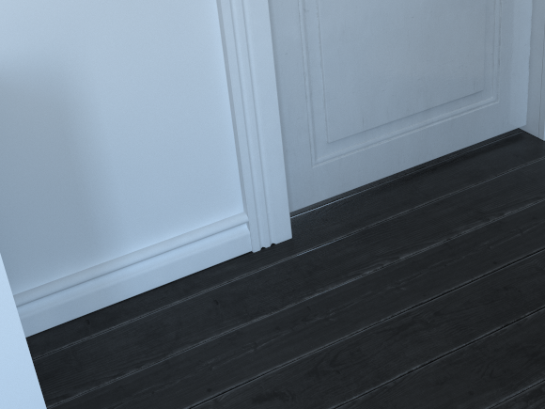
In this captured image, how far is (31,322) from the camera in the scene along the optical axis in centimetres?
204

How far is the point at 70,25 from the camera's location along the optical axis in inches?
70.2

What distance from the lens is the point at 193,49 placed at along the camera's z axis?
6.39ft

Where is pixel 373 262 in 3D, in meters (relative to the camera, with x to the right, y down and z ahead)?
(0.26, 0.15, 2.18)

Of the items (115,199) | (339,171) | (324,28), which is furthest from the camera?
(339,171)

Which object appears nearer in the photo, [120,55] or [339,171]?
[120,55]

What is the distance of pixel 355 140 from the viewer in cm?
238

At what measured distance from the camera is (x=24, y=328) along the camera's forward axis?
204 centimetres

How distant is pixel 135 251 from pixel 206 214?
0.21 metres

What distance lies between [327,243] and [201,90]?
570 millimetres

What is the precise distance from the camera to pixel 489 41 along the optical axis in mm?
2464

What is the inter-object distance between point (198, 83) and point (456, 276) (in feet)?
2.63

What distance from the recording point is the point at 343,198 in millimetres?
2460

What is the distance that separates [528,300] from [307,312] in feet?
1.73

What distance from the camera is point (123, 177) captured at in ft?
6.60

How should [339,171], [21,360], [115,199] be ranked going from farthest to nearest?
[339,171]
[115,199]
[21,360]

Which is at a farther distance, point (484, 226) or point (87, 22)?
point (484, 226)

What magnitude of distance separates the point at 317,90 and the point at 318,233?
1.30 feet

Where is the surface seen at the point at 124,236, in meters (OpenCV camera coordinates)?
(-0.37, 0.08, 2.09)

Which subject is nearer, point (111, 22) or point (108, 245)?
point (111, 22)

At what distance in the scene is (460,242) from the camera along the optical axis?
2221mm

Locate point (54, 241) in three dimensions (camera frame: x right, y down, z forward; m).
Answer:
(-0.52, 0.09, 2.00)

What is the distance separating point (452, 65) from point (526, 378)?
1.01 meters
